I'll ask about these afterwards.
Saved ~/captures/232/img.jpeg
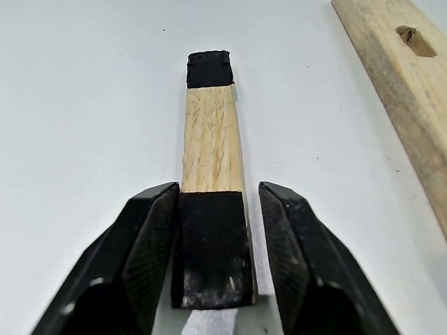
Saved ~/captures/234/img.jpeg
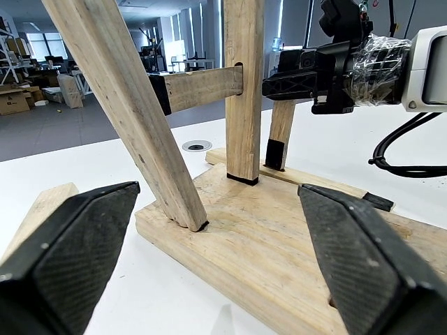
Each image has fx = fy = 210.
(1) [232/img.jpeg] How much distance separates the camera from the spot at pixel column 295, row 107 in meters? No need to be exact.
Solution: Around 0.13 metres
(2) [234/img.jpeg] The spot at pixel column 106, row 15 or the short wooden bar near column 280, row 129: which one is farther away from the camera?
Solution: The short wooden bar near column 280, row 129
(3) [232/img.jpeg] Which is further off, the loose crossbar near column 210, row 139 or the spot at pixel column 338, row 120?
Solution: The spot at pixel column 338, row 120
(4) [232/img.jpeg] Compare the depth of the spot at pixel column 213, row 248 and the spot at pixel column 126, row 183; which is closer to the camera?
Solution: The spot at pixel column 213, row 248
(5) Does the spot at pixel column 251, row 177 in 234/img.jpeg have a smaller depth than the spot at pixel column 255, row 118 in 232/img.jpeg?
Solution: No
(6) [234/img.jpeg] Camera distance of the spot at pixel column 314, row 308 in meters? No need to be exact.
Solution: Around 0.13 metres
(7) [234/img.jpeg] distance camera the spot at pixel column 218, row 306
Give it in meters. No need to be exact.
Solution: Around 0.15 metres
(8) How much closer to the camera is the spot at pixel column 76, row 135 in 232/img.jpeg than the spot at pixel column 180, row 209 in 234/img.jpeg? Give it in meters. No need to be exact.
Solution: 0.04 metres
